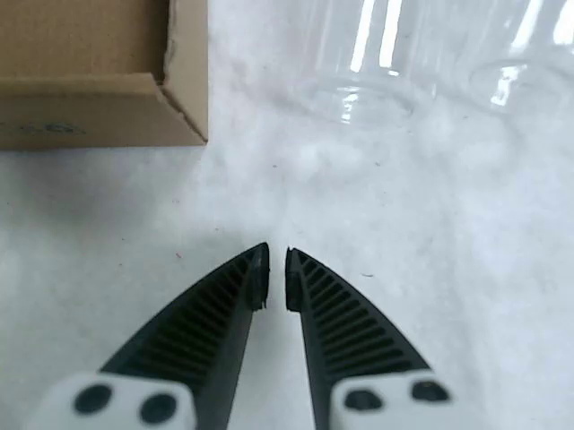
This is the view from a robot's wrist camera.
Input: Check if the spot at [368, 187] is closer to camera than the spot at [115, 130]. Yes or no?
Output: no
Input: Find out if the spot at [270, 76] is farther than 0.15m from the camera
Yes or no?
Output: yes
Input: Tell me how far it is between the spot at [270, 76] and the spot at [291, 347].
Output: around 0.130m
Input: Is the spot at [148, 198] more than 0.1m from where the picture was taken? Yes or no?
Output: yes
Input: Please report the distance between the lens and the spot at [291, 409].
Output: around 0.180m
